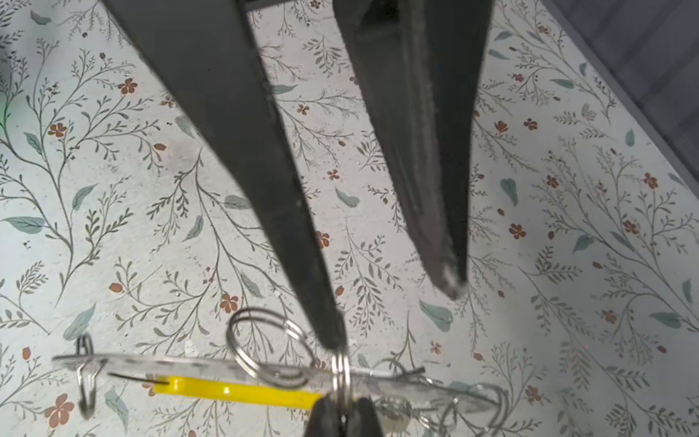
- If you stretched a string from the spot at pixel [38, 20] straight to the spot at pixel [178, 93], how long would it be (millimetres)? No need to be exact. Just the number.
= 560
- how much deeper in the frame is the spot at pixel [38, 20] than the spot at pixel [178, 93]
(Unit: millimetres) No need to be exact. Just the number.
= 417
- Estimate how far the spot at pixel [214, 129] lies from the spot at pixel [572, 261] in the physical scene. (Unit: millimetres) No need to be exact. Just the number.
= 466
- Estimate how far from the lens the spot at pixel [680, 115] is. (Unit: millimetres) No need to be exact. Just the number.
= 561
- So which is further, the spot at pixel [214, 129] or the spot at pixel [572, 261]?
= spot at pixel [572, 261]
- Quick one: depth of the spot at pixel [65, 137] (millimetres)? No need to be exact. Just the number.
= 426
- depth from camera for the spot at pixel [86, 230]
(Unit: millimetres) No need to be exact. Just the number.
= 392
